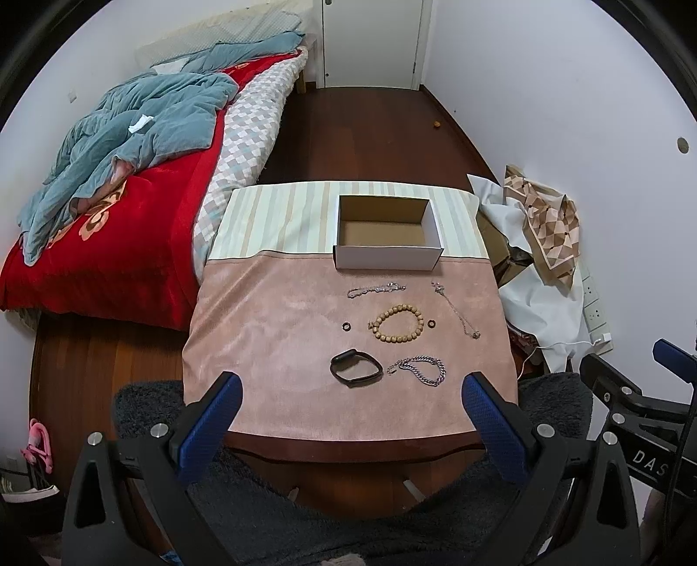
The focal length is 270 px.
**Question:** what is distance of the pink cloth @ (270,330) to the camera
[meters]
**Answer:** 0.426 m

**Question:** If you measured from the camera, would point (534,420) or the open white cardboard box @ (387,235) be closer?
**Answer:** point (534,420)

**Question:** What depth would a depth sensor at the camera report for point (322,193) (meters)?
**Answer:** 0.570 m

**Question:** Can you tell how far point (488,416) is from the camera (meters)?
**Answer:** 0.084 m

